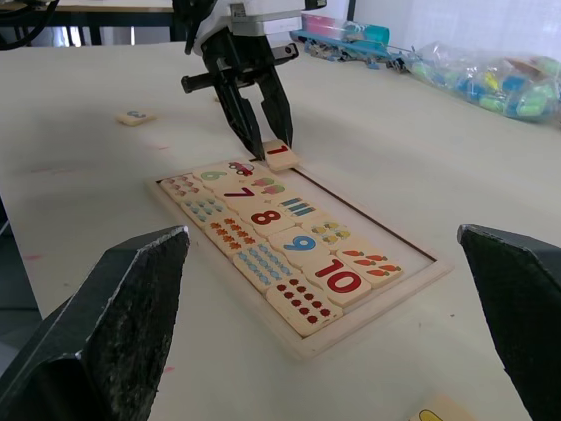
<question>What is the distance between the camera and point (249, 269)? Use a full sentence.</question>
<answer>From the viewpoint of this photo, point (249, 269) is 23.7 centimeters away.</answer>
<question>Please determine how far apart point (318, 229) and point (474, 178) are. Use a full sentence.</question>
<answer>The vector from point (318, 229) to point (474, 178) has a length of 19.9 centimeters.</answer>
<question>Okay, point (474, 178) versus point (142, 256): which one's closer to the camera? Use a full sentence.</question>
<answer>Of point (474, 178) and point (142, 256), the one in front from the camera's view is point (142, 256).</answer>
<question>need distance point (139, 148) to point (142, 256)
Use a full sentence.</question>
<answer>The real-world distance between point (139, 148) and point (142, 256) is approximately 32.7 centimeters.</answer>
